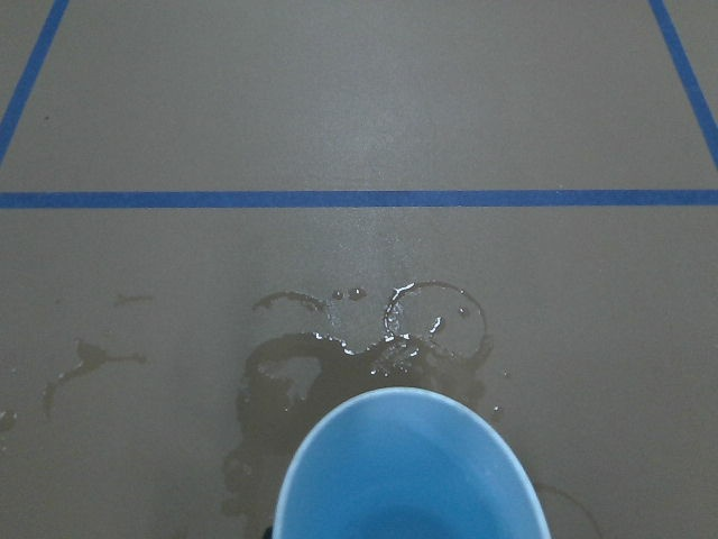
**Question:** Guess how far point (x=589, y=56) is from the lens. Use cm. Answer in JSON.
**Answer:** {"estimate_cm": 31.9}

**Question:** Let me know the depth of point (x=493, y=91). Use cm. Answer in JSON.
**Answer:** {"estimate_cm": 30.4}

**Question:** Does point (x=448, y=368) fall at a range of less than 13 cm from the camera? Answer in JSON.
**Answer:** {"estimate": false}

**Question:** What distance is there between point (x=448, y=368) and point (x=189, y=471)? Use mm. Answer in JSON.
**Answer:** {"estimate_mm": 115}

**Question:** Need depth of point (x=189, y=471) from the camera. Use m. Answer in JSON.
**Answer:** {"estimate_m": 0.207}

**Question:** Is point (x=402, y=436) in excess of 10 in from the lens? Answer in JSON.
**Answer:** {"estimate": false}

